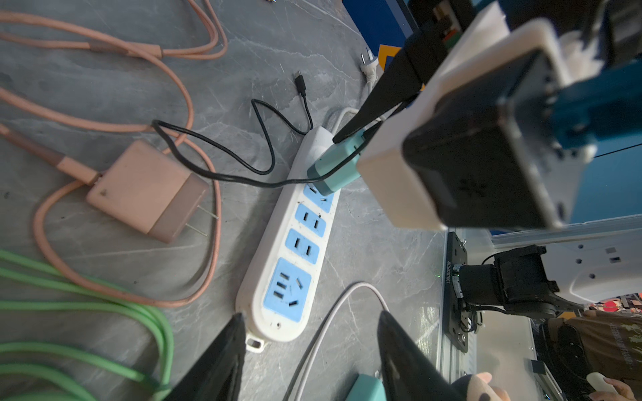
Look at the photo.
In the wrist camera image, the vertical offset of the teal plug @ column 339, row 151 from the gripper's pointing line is 0.04 metres up.
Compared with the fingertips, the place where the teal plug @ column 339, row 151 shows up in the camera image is higher.
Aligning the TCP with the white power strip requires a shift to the left.
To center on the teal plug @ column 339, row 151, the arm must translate right.
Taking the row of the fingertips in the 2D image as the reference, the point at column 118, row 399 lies below it.
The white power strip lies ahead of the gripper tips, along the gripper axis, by 0.05 metres.
